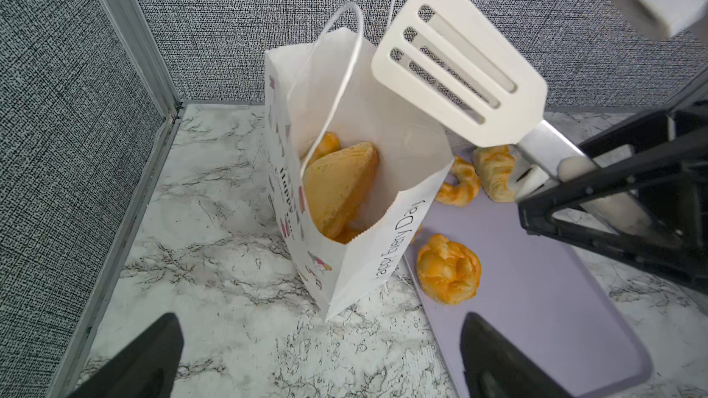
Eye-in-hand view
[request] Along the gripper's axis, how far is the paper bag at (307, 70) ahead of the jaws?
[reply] Approximately 288 millimetres
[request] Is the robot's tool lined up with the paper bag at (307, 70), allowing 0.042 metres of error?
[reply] Yes
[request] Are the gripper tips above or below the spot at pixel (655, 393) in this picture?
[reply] Above
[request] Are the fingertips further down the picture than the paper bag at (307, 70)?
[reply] Yes
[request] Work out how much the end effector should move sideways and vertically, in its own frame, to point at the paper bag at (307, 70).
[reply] 8 millimetres to the left, then 31 millimetres up
